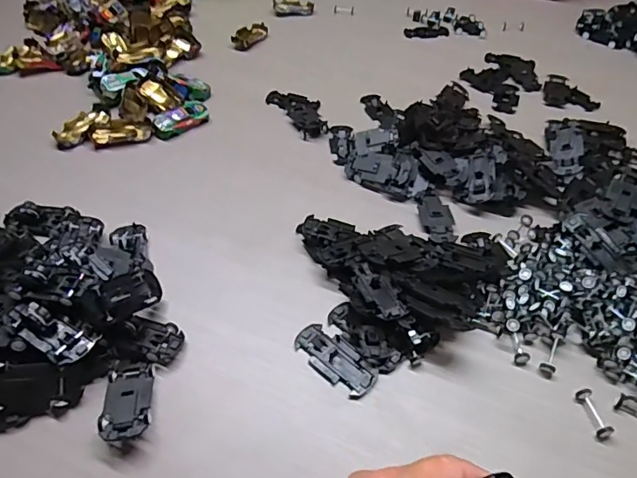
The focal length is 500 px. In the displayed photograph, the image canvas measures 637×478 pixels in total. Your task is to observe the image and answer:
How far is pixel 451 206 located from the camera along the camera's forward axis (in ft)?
1.53

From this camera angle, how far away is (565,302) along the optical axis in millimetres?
371

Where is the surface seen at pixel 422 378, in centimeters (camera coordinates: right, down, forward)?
(7.5, 10.0, 35.5)

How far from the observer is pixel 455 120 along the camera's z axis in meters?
0.53

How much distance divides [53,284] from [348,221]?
0.24 meters

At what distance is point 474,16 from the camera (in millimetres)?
741

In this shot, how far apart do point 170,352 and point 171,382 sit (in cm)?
2.1

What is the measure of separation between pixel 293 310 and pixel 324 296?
0.03 meters

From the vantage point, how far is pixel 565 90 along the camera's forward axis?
2.005 ft

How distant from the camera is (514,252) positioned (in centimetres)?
42.5

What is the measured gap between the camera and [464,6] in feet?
2.55

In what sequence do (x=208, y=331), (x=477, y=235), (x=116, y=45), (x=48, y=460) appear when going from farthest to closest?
(x=116, y=45) > (x=477, y=235) > (x=208, y=331) > (x=48, y=460)

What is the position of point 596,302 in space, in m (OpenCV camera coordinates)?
(0.210, 0.048, 0.375)

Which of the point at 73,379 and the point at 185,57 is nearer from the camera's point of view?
the point at 73,379

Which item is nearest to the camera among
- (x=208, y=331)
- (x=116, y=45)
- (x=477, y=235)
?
(x=208, y=331)

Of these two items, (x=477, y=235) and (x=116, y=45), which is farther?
(x=116, y=45)

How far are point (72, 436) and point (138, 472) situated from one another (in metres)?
0.05

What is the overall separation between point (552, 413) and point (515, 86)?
431mm

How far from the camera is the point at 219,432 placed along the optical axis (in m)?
0.33

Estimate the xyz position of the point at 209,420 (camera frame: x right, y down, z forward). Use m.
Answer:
(-0.073, 0.123, 0.334)

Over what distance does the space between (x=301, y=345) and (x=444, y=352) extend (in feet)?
0.35

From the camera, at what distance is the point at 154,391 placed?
34.2cm

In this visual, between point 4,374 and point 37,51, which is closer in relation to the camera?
point 4,374
